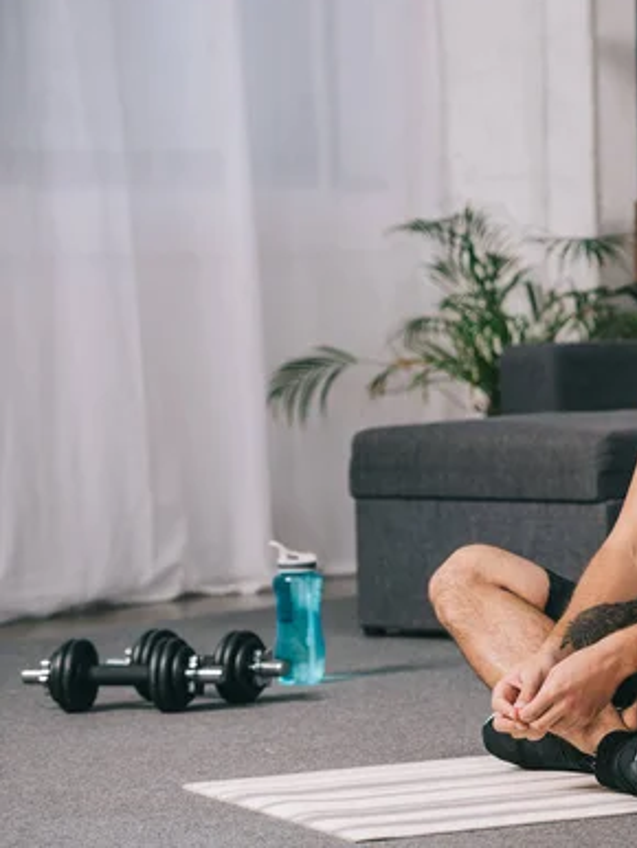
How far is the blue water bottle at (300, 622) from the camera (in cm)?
403.5
